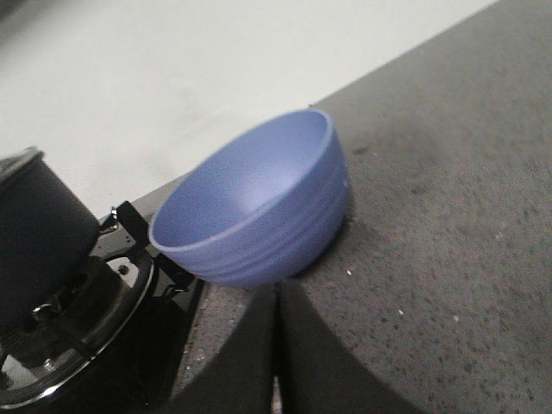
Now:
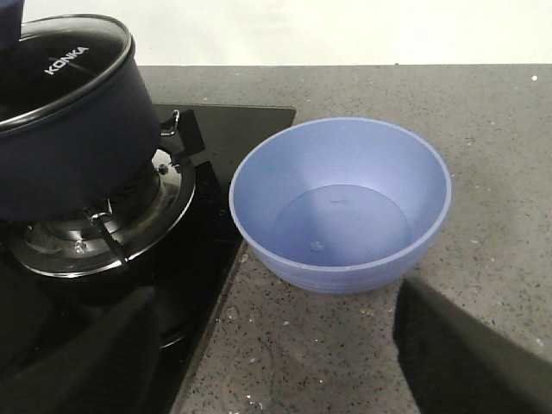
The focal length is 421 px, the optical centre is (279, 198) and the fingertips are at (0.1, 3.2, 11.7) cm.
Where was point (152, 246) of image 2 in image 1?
[117, 333]
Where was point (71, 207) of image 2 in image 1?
[11, 312]
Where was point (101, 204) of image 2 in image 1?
[45, 301]
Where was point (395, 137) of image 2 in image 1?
[287, 123]
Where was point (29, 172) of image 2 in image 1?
out of view
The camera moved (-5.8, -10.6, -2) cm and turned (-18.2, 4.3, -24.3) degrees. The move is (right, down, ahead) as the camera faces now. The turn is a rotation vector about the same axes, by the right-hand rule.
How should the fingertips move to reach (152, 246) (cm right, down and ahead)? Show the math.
Same point in image 1: (117, 333)
Lens distortion: small
Without the rotation = (117, 333) rotated by (18.2, -4.3, 24.3) degrees = (70, 116)
Parallax in y = 116 - 246 = -130 px
Pixels from centre = 116 - 198 = -82 px
Depth = (focal length * move down - pixels from centre * move ahead) / parallax = (421 * (-10.6) - (-82) * (-2)) / (-130) = (-4462.6 - 164) / (-130) = -4626.6 / (-130) = 35.6 cm
Right of the camera = (x - centre x) * depth / focal length = (152 - 279) * 35.6 / 421 = -10.7 cm
Down from the camera = (y - centre y) * depth / focal length = (246 - 198) * 35.6 / 421 = 4.1 cm
From the fingertips = (right, down, depth) - fingertips = (-10.7, 4.1, 35.6) - (0.1, 3.2, 11.7) = (-10.8, 0.9, 23.9) cm
Would the fingertips close on that exact spot? no
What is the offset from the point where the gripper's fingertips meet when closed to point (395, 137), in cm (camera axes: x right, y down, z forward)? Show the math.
Same point in image 1: (287, 123)
Lens distortion: small
Without the rotation = (287, 123) rotated by (18.2, -4.3, 24.3) degrees = (319, -19)
Parallax in y = -19 - 137 = -156 px
Pixels from centre = -19 - 198 = -217 px
Depth = (focal length * move down - pixels from centre * move ahead) / parallax = (421 * (-10.6) - (-217) * (-2)) / (-156) = (-4462.6 - 434) / (-156) = -4896.6 / (-156) = 31.4 cm
Right of the camera = (x - centre x) * depth / focal length = (395 - 279) * 31.4 / 421 = 8.7 cm
Down from the camera = (y - centre y) * depth / focal length = (137 - 198) * 31.4 / 421 = -4.5 cm
From the fingertips = (right, down, depth) - fingertips = (8.7, -4.5, 31.4) - (0.1, 3.2, 11.7) = (8.6, -7.7, 19.7) cm
Would the fingertips close on that exact spot? no
